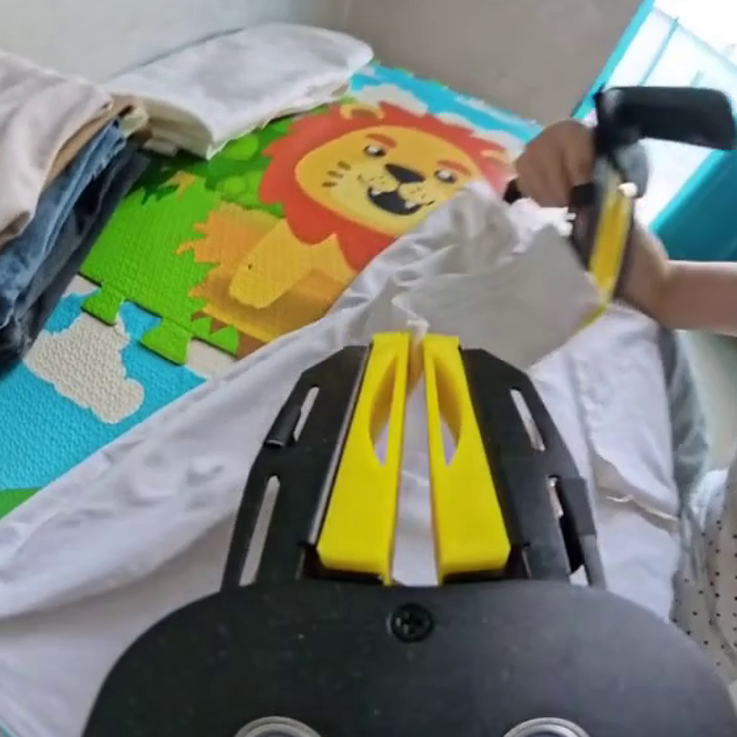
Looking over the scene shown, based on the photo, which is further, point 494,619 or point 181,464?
point 181,464

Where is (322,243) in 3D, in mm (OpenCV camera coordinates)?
(-58, -148, 427)

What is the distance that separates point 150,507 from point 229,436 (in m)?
0.09

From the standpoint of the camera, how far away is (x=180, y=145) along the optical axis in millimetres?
452

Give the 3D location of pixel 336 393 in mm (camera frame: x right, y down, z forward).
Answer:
(-8, 7, 98)

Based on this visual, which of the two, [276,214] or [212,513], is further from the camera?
[276,214]

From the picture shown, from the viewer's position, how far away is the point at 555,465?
0.243 feet

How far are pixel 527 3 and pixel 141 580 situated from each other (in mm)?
2137

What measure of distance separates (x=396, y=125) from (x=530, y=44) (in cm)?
140.3

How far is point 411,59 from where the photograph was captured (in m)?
1.45

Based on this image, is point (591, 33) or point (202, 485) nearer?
point (202, 485)

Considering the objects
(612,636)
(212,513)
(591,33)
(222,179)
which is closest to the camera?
(612,636)

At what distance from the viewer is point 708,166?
1371 millimetres

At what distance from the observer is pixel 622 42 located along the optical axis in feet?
3.31

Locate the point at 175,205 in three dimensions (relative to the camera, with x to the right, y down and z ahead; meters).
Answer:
(-0.258, -0.201, 0.420)

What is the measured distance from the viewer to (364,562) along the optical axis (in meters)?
0.06

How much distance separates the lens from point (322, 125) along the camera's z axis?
563mm

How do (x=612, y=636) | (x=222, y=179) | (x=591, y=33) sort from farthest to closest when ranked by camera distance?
(x=591, y=33)
(x=222, y=179)
(x=612, y=636)

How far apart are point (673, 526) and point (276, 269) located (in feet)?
1.80

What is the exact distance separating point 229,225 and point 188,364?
19.0 centimetres

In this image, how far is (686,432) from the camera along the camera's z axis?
526 millimetres

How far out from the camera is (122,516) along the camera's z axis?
0.25m

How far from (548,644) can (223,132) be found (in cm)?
57.2
